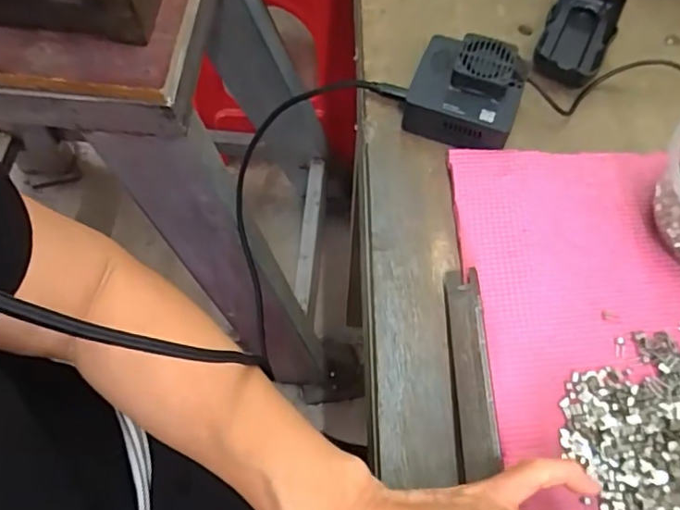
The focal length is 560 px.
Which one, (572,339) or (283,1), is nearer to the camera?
(572,339)

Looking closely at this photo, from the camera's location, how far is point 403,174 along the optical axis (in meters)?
0.414

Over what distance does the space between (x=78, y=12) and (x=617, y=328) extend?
47.7cm

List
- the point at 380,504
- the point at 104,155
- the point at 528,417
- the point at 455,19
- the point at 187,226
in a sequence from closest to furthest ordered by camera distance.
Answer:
the point at 380,504, the point at 528,417, the point at 455,19, the point at 104,155, the point at 187,226

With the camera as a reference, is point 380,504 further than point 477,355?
No

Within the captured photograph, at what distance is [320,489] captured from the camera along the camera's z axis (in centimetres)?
27.3

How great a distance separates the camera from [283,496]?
270 mm

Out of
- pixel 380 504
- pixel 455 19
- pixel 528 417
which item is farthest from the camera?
pixel 455 19

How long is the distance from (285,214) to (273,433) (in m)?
0.966

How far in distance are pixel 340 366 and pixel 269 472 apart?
79.0cm

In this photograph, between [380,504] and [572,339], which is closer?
[380,504]

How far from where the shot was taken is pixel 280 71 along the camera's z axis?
33.50 inches

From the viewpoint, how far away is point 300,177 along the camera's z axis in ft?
3.659

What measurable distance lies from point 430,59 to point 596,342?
23.1 cm

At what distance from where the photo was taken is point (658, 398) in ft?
1.041

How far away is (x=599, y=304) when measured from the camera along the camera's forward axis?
1.148 feet

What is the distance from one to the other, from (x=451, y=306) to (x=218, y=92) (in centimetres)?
87.1

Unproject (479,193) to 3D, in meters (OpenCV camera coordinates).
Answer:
(0.096, -0.042, 0.383)

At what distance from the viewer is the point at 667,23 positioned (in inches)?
18.52

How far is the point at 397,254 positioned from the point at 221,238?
1.154 feet

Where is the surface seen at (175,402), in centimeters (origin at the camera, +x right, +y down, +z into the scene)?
(-8.6, 7.7, 30.0)

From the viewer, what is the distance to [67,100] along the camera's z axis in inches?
19.63

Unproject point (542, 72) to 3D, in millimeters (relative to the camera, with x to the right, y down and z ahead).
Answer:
(161, -144, 439)
